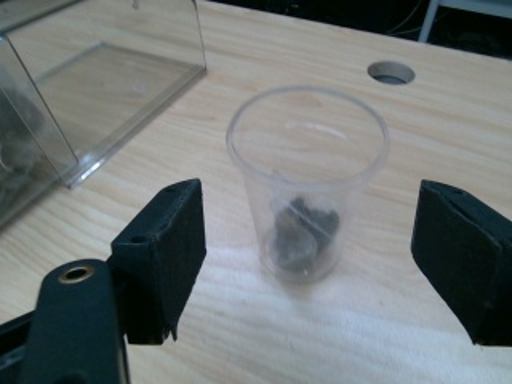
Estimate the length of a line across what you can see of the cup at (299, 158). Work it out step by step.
True span ≈ 8.9 cm
Edge pixels: (259, 244), (332, 89)
Span in the image = sqrt((332 - 259)^2 + (244 - 89)^2) = 171 px
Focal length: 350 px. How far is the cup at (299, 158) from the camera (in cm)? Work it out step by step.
Distance from the camera = focal length * true span / span in the image = 350 * 8.9 / 171 = 18.2 cm
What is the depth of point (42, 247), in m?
0.221
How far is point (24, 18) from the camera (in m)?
0.193
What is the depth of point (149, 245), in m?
0.069
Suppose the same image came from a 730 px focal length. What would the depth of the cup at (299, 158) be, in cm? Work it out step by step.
Distance from the camera = focal length * true span / span in the image = 730 * 8.9 / 171 = 38.0 cm
